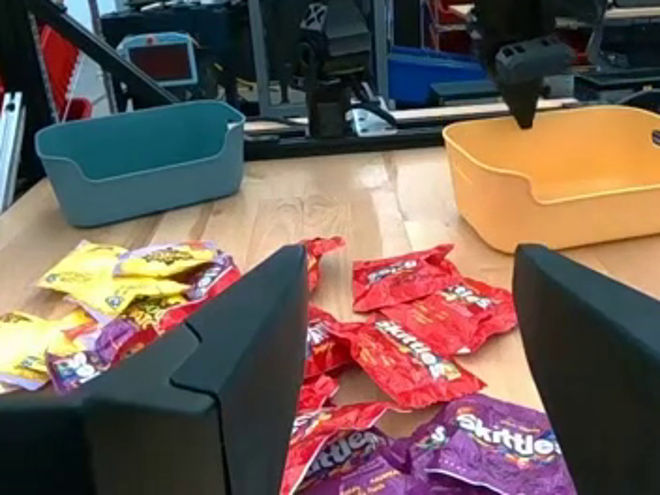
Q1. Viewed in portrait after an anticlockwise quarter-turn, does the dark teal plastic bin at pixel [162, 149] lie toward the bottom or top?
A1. bottom

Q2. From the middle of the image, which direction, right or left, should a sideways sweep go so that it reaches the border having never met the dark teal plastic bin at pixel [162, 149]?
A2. right

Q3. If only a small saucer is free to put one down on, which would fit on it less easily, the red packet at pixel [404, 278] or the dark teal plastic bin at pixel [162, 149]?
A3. the dark teal plastic bin

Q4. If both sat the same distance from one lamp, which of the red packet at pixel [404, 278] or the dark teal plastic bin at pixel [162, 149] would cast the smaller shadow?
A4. the red packet

